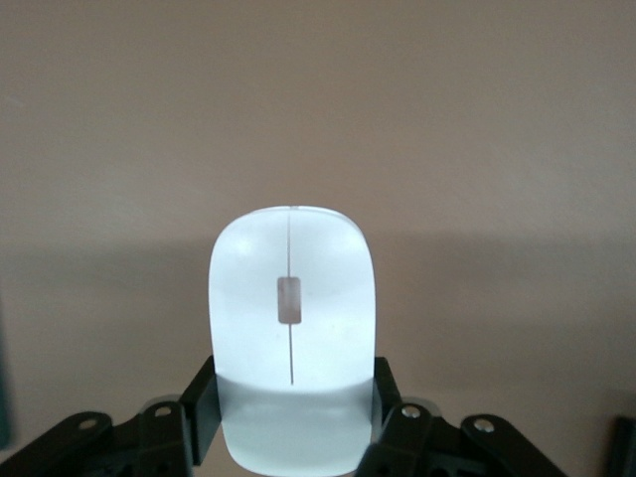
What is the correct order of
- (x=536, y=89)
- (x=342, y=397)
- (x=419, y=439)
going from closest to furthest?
1. (x=419, y=439)
2. (x=342, y=397)
3. (x=536, y=89)

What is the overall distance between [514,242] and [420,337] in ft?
0.304

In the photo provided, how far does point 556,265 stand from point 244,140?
236 mm

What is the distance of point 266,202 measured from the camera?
0.907 feet

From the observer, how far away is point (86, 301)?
28.8 cm

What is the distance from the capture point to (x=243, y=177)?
27.7 centimetres

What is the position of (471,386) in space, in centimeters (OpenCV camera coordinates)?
(10.7, 10.2, 27.2)

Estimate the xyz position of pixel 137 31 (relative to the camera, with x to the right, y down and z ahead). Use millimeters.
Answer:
(-133, -154, 277)

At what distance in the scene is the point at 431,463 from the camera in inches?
4.06

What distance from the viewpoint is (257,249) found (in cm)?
12.1

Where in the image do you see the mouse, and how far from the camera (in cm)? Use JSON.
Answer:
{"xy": [291, 327], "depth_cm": 12.5}

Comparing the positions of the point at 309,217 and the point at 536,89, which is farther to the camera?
the point at 536,89

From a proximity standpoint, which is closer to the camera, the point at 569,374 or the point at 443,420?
the point at 443,420

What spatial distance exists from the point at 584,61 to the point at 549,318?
6.99 inches

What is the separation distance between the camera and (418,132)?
268mm

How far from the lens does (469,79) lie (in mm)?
265

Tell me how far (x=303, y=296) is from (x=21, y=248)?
278 millimetres

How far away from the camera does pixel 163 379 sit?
0.939 feet
